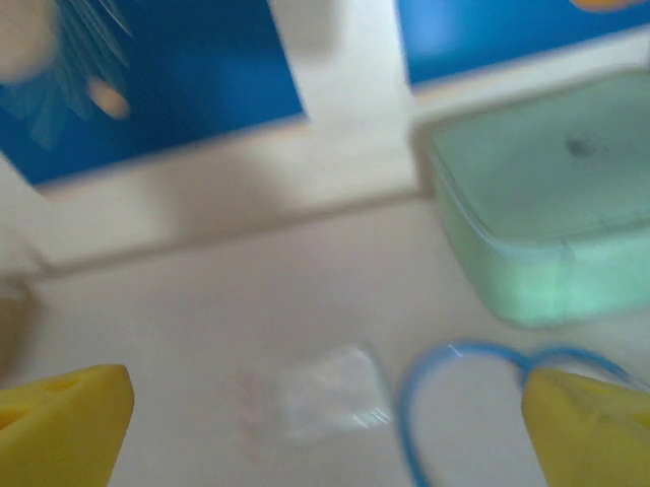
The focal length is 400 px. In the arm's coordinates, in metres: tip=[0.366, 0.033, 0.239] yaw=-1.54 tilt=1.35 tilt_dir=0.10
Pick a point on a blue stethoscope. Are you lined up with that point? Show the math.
Blue stethoscope: at (549, 355)
Going straight down, the gripper lands: below the image
Error right in the image ≈ 0.118 m
Error up in the image ≈ 0.133 m
Image right, in the arm's axes = (cos(yaw), sin(yaw)) = (cos(-1.54), sin(-1.54)) = (0.031, -1.000)
Image up, in the arm's axes = (-sin(yaw), cos(yaw)) = (1.000, 0.031)
Move = error right · image right + error up · image up = 0.118 · (0.031, -1.000) + 0.133 · (1.000, 0.031) = (0.137, -0.114) m
Target = tip + move = (0.366, 0.033) + (0.137, -0.114) = (0.503, -0.081) m
Distance to move = √(0.137² + (-0.114)²) = 0.178 m
Lined up (within 0.02 m)? 0.178 ≥ 0.02, so no
